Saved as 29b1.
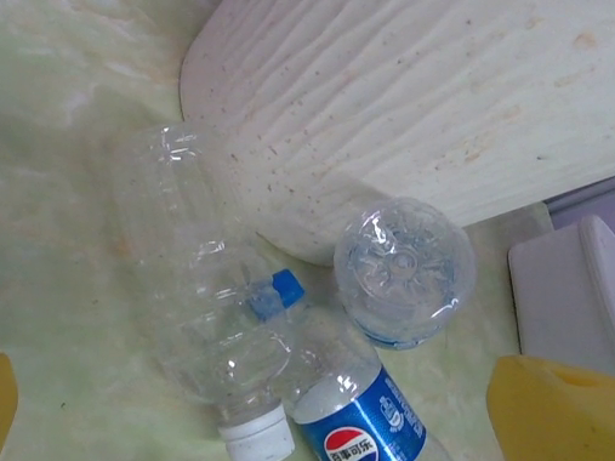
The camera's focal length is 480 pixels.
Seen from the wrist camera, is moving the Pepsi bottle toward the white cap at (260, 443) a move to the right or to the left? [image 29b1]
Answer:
left
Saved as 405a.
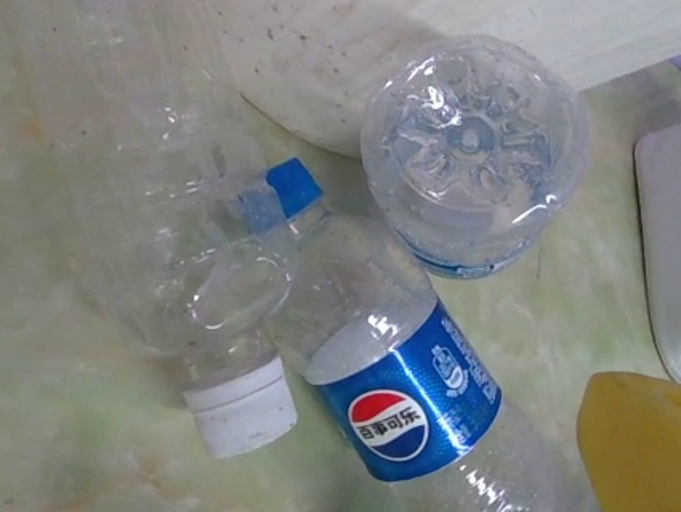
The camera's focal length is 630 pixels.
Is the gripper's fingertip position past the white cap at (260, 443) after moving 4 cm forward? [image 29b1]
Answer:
no
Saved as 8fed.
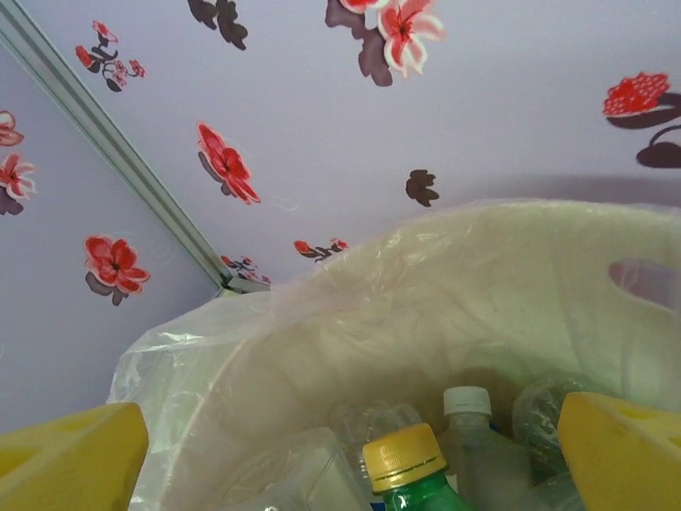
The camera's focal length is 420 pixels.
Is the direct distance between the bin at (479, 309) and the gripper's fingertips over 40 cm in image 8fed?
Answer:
no
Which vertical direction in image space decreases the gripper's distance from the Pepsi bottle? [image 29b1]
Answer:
down
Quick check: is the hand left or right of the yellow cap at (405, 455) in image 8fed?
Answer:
left
